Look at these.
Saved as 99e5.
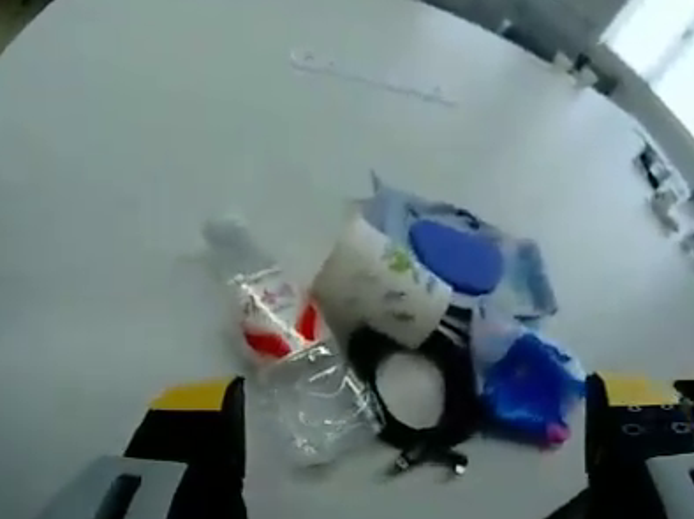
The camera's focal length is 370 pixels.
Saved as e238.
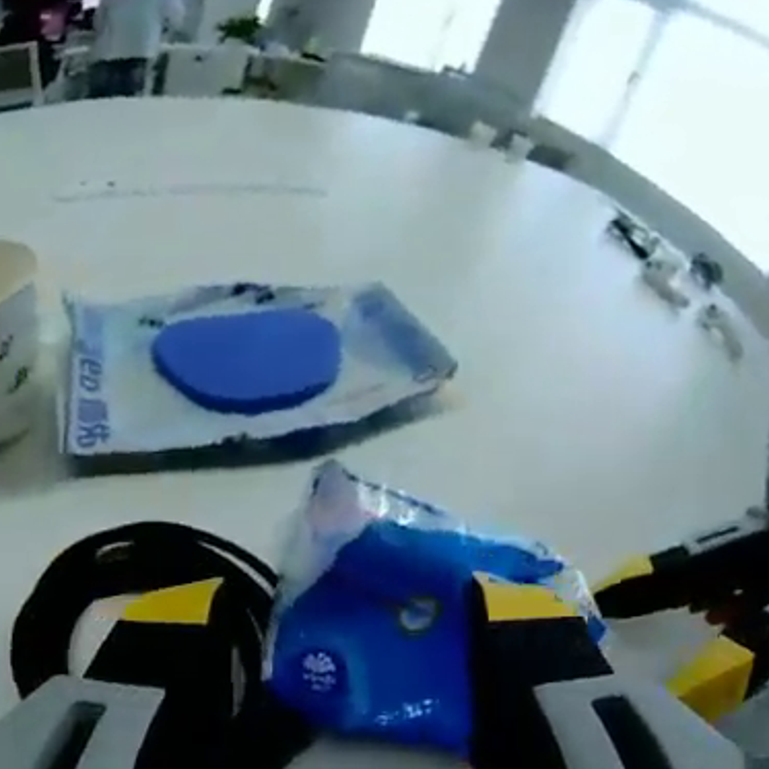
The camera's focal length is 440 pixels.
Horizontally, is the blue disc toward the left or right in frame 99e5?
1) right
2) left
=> 1
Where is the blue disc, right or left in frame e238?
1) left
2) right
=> 1
